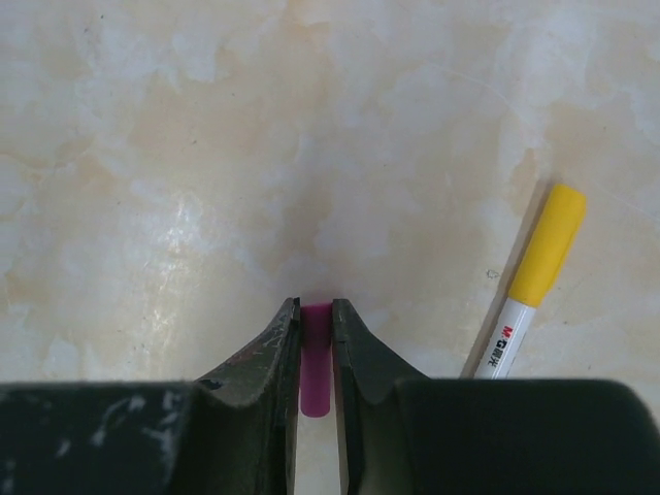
- If the yellow cap seen at 531,277 and the purple pen cap seen at 316,361 are sorted by x with reverse=True, which ends up last, the purple pen cap seen at 316,361 or the yellow cap seen at 531,277?
- the purple pen cap
- Cropping in from just one edge, from which edge, bottom or top, would the yellow cap seen at 531,277 survive longer than the purple pen cap seen at 316,361?
- bottom
- After rotating the image 180 degrees, is the purple pen cap seen at 316,361 on the right or left of the yellow cap seen at 531,277?
- right
